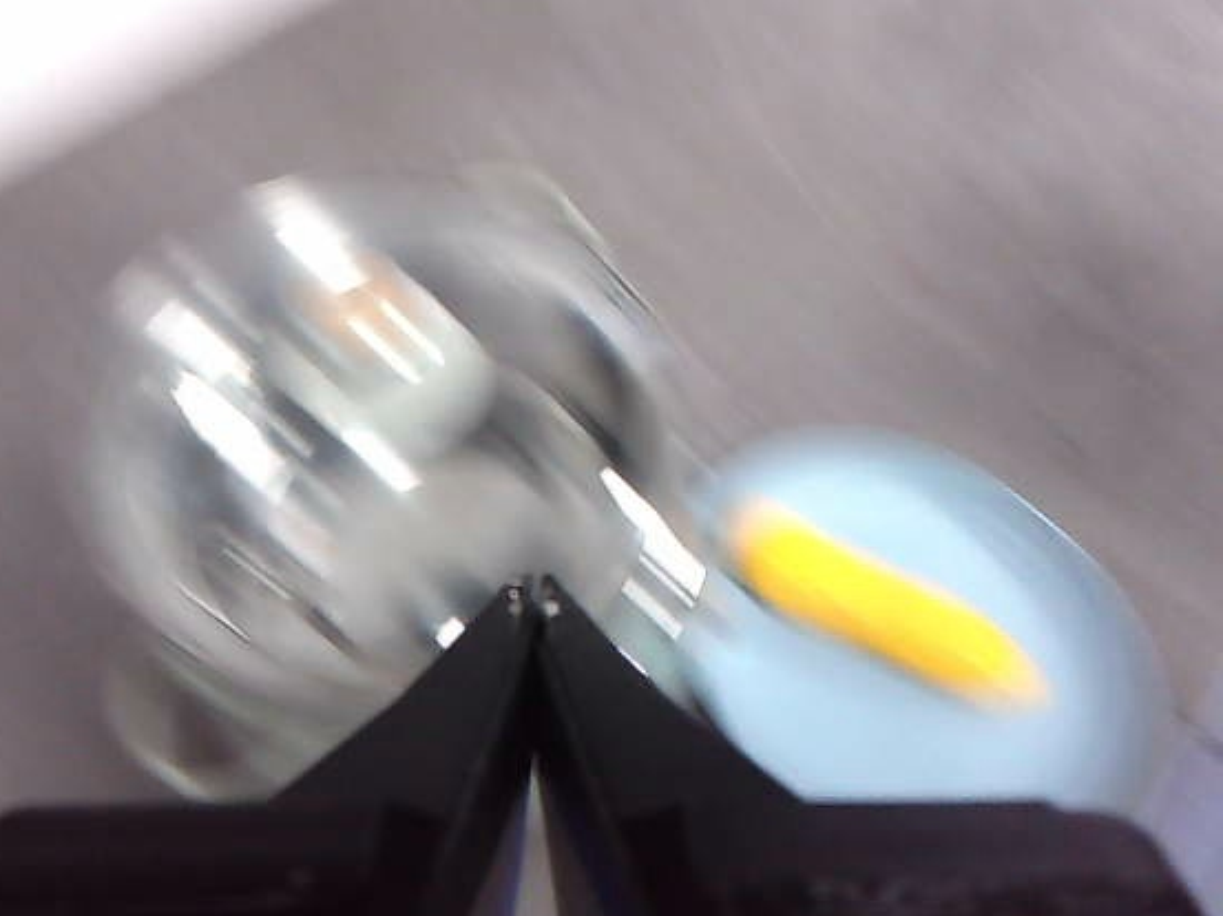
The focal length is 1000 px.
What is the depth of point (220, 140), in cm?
73.8
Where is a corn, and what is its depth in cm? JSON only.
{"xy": [881, 605], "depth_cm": 46.3}
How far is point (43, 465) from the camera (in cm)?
57.9
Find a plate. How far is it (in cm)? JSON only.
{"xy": [850, 724], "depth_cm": 45.3}
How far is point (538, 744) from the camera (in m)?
0.113
